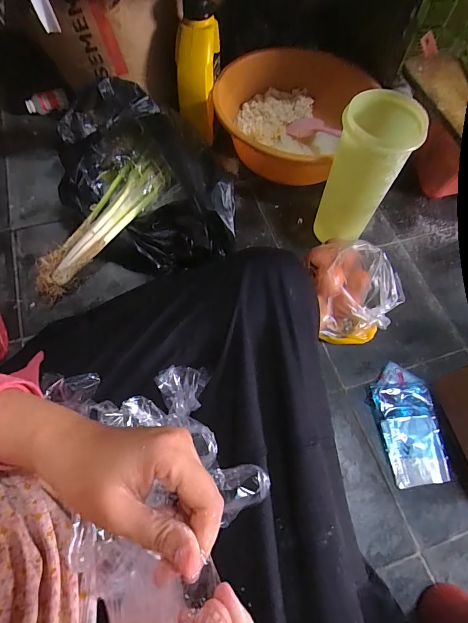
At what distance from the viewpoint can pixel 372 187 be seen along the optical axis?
48.8 cm

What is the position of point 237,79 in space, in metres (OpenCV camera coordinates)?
(0.005, -0.404, 0.651)

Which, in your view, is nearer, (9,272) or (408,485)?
(408,485)

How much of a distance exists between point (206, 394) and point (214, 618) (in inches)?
6.32

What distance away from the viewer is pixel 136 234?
1.753ft

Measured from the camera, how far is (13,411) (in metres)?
0.247

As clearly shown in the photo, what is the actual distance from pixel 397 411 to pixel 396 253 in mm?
266

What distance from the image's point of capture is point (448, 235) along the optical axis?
0.637m

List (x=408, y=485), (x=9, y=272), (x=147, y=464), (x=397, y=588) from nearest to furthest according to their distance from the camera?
(x=147, y=464), (x=397, y=588), (x=408, y=485), (x=9, y=272)

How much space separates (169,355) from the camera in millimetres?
343

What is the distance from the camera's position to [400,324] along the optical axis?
1.836 feet

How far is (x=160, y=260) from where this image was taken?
1.799ft

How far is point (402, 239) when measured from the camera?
24.78 inches

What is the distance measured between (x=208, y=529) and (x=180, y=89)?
2.097 feet

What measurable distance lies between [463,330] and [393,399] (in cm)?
16.8

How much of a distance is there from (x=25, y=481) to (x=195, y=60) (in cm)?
60.2

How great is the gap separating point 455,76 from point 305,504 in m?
0.630

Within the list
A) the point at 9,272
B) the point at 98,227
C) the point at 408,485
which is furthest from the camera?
the point at 9,272

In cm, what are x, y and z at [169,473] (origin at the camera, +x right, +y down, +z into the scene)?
(-3.7, 9.2, 21.2)

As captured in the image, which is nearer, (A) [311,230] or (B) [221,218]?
(B) [221,218]

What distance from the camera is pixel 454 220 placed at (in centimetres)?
64.8

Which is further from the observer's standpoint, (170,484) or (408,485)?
(408,485)

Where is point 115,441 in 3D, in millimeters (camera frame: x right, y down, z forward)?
(-72, 79, 228)
